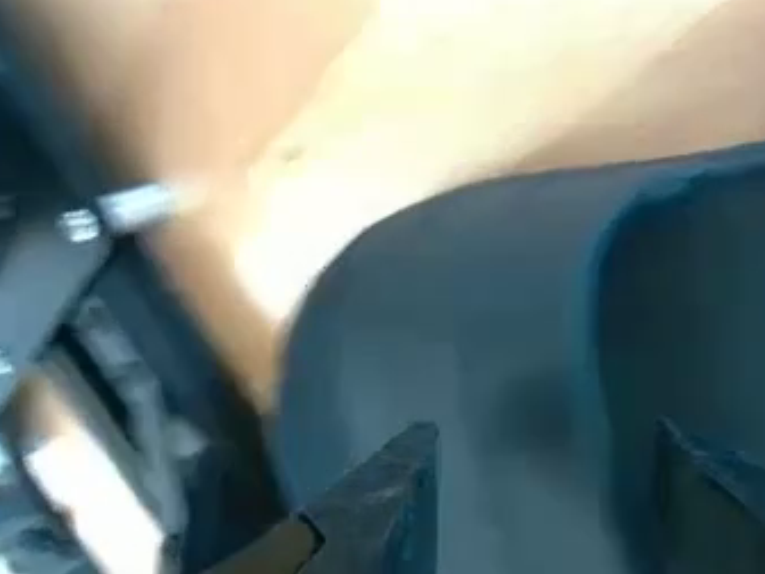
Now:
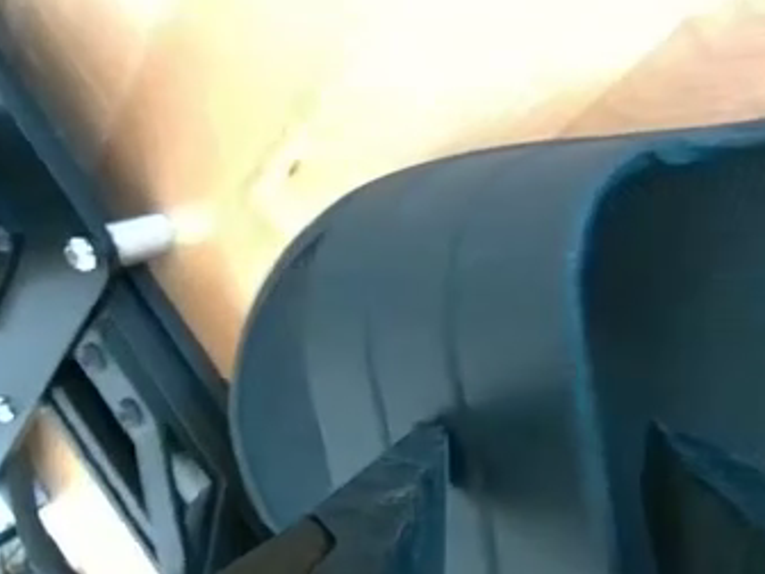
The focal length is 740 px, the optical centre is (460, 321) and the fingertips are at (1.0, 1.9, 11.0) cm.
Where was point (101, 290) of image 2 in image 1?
[99, 258]
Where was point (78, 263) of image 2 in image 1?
[74, 234]
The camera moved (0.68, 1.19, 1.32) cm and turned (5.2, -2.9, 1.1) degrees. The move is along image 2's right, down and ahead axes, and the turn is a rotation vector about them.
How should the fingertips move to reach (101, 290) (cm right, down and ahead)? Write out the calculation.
Match in image 1: (99, 258)
Lens distortion: small
With the camera's turn undone = (99, 258) rotated by (-5.2, 2.9, -1.1) degrees = (145, 332)
Shift in x = 145 - 101 = 44 px
Pixels from centre = 145 - 460 = -315 px
Depth = (focal length * move right - pixels from centre * move ahead) / shift = (740 * 0.68 - (-315) * 1.32) / 44 = (503.2 - (-415.8)) / 44 = 919 / 44 = 20.9 cm
Right of the camera = (x - centre x) * depth / focal length = (101 - 460) * 20.9 / 740 = -10.1 cm
Down from the camera = (y - centre y) * depth / focal length = (290 - 321) * 20.9 / 740 = -0.9 cm
From the fingertips = (right, down, depth) - fingertips = (-10.1, -0.9, 20.9) - (1.0, 1.9, 11.0) = (-11.1, -2.8, 9.9) cm
Between the fingers? no
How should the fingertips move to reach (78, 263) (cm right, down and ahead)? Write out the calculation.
Match in image 1: (74, 234)
Lens distortion: small
With the camera's turn undone = (74, 234) rotated by (-5.2, 2.9, -1.1) degrees = (122, 310)
Shift in y = 310 - 263 = 47 px
Pixels from centre = 310 - 321 = -11 px
Depth = (focal length * move down - pixels from centre * move ahead) / shift = (740 * 1.19 - (-11) * 1.32) / 47 = (880.6 - (-14.52)) / 47 = 895.12 / 47 = 19.0 cm
Right of the camera = (x - centre x) * depth / focal length = (78 - 460) * 19.0 / 740 = -9.8 cm
Down from the camera = (y - centre y) * depth / focal length = (263 - 321) * 19.0 / 740 = -1.5 cm
From the fingertips = (right, down, depth) - fingertips = (-9.8, -1.5, 19.0) - (1.0, 1.9, 11.0) = (-10.8, -3.4, 8.0) cm
Between the fingers? no
